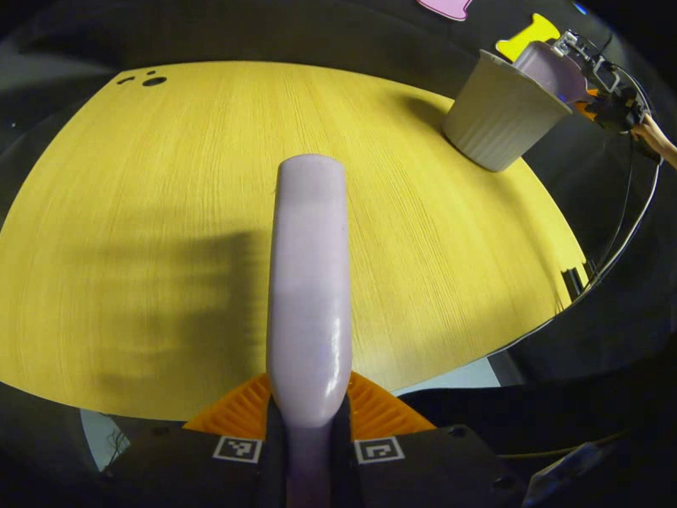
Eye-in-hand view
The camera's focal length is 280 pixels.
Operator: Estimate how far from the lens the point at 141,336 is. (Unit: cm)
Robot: 17.0
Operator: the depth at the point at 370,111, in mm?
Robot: 449
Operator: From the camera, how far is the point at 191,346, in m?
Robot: 0.182
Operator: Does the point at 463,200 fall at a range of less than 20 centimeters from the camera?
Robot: No
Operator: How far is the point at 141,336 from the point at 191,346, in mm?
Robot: 46
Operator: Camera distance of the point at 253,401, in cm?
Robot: 9.9
